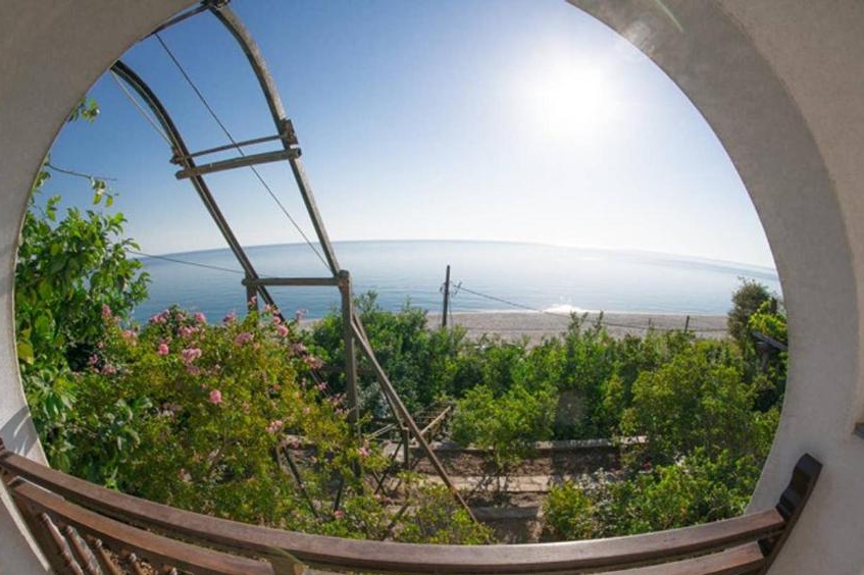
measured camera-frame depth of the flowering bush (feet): 11.5
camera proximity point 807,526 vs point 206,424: point 807,526
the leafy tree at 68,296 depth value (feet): 10.8
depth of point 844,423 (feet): 8.1
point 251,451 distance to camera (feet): 11.7
